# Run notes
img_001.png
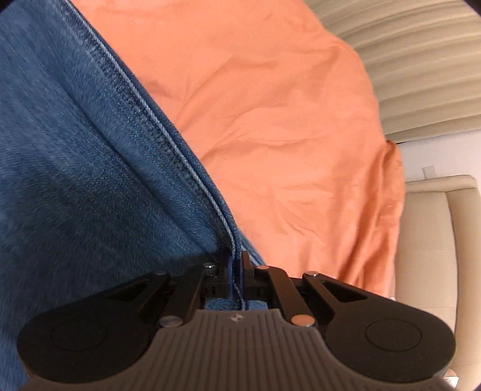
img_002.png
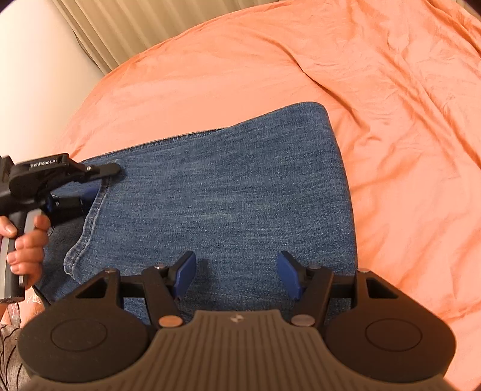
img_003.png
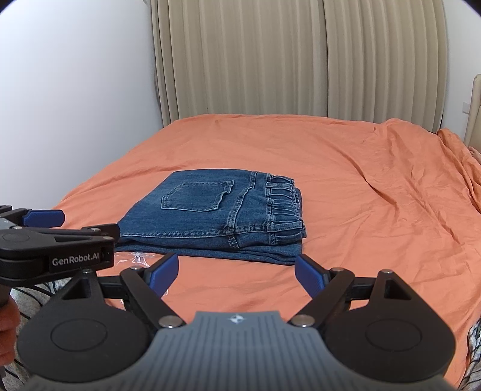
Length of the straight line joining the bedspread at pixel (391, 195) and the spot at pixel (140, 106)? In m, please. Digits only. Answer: 1.548
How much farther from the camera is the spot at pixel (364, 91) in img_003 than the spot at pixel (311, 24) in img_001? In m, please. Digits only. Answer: 1.005
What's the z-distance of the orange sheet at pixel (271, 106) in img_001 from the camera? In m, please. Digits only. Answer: 0.243
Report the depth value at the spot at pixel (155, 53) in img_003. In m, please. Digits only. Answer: 1.335
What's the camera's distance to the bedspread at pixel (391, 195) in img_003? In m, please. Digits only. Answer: 0.445
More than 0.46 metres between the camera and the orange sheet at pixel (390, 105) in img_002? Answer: no
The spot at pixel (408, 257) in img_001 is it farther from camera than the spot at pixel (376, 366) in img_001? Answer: yes
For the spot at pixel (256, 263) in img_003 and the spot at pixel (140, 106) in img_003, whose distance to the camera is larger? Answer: spot at pixel (140, 106) in img_003
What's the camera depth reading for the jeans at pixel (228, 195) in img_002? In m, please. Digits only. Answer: 0.179
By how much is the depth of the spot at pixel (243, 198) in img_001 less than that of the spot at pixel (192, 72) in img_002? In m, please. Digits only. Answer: 0.228
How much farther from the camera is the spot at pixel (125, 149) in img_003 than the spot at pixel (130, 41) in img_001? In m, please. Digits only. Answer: 1.156
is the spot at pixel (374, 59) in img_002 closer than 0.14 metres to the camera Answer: no
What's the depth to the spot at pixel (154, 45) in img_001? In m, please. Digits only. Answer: 0.144
